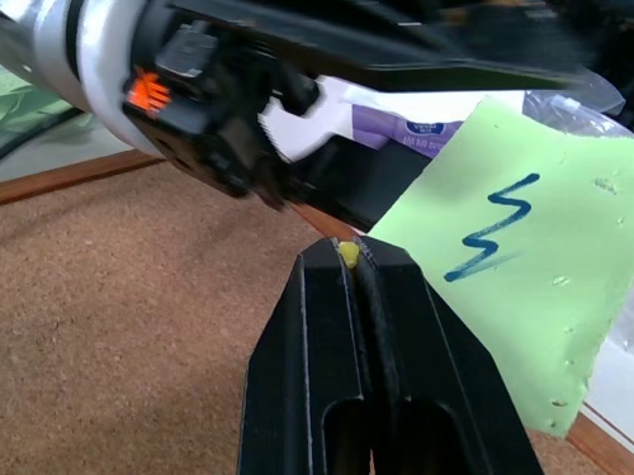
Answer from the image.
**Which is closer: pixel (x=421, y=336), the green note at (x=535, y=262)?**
Pixel (x=421, y=336)

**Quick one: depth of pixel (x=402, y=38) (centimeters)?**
9.5 cm

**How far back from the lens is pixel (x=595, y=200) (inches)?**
4.6 in

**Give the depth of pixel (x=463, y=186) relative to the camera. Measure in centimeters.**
12.7 cm

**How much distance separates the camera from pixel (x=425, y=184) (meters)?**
0.130 m

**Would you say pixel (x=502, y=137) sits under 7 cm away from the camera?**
No

